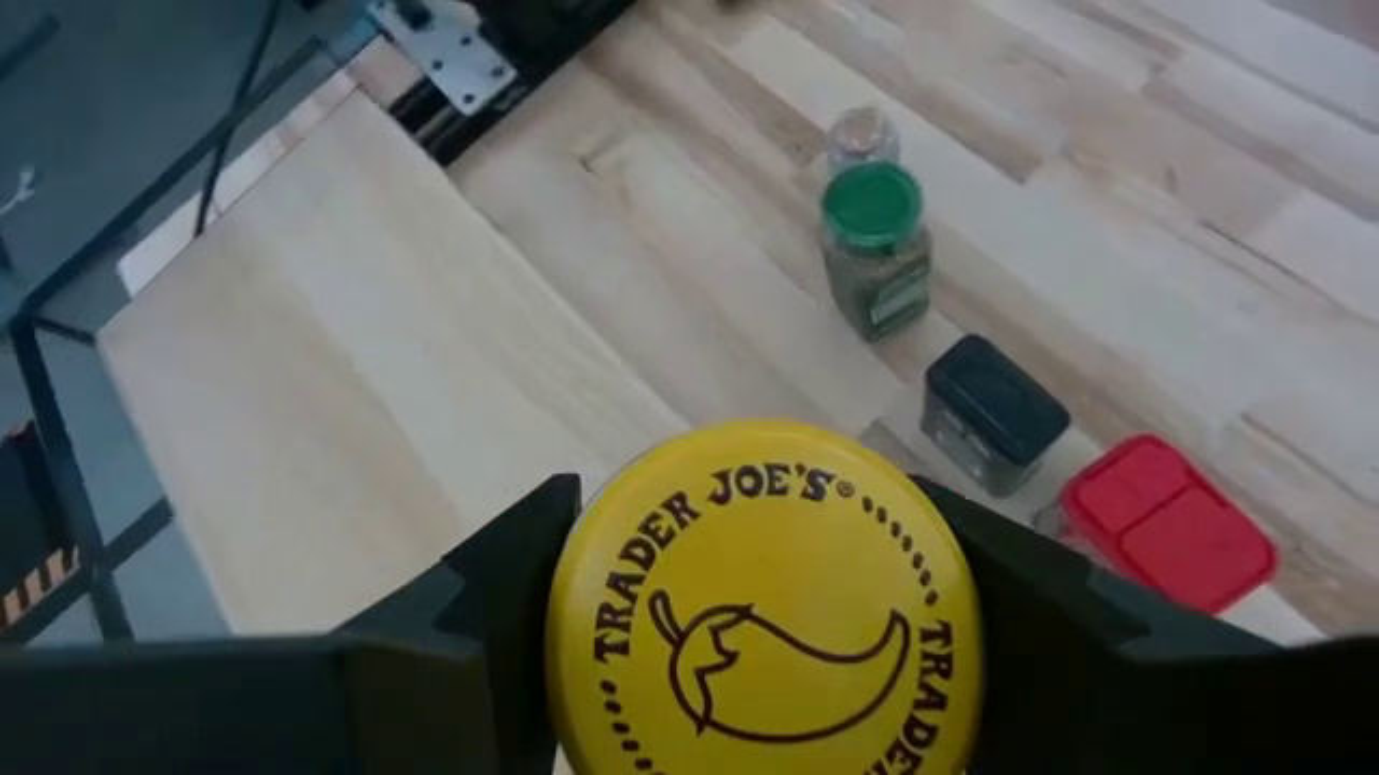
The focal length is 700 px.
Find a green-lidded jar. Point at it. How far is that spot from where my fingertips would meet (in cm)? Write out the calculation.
Where the fingertips would meet: pixel (759, 515), depth ≈ 11.0 cm
Green-lidded jar: pixel (878, 244), depth ≈ 31.1 cm
Ahead = object depth − fingertip depth = 31.1 − 11.0 = 20.1 cm
Right of the fingertips ≈ 7.2 cm
Down from the fingertips ≈ -8.6 cm
Total distance = √(ahead² + right² + down²) = √(20.1² + 7.2² + (-8.6)²) = 23.0 cm
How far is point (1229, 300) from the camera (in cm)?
36.1
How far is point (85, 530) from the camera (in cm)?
175.7
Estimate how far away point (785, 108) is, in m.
0.484
